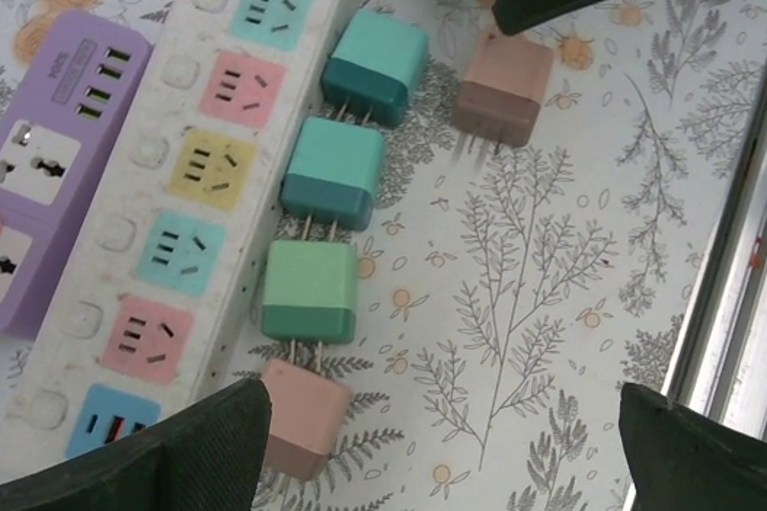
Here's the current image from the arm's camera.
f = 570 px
Operator: Would the left-right distance between the pale pink plug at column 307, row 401 and the white socket strip start shrinking if the pale pink plug rolled toward the left of the picture?
Robot: Yes
Operator: Which way, left or right in the camera's view, would the pale pink plug move if kicked on the side turned toward the white socket strip?
Robot: Right
